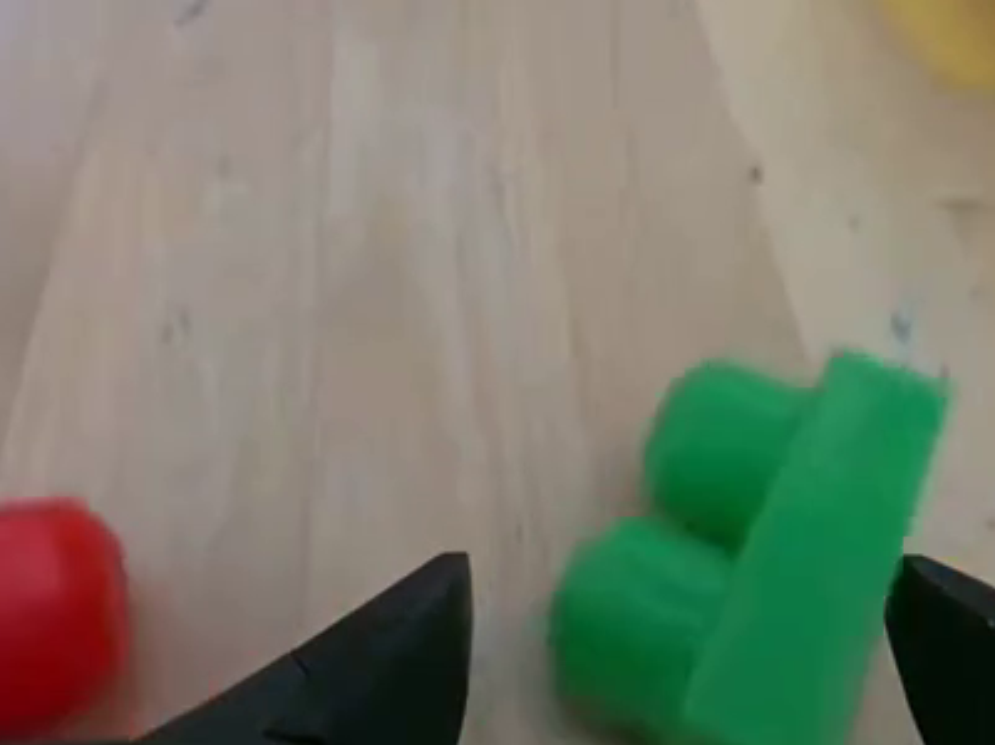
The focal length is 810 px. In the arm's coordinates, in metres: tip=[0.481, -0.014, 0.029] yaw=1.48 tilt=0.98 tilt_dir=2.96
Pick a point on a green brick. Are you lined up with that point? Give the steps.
Green brick: at (743, 584)
Spot straight below the gripper: (688, 589)
Offset right in the image: about 0.004 m
Offset up in the image: about -0.005 m
Image right, in the arm's axes = (cos(yaw), sin(yaw)) = (cos(1.48), sin(1.48)) = (0.091, 0.996)
Image up, in the arm's axes = (-sin(yaw), cos(yaw)) = (-0.996, 0.091)
Move = offset right * image right + offset up * image up = 0.004 * (0.091, 0.996) + (-0.005) * (-0.996, 0.091) = (0.005, 0.004) m
Target = tip + move = (0.481, -0.014) + (0.005, 0.004) = (0.486, -0.010) m
Length of the move = sqrt(0.005^2 + 0.004^2) = 0.006 m
Lined up (within 0.02 m)? 0.006 < 0.02, so yes
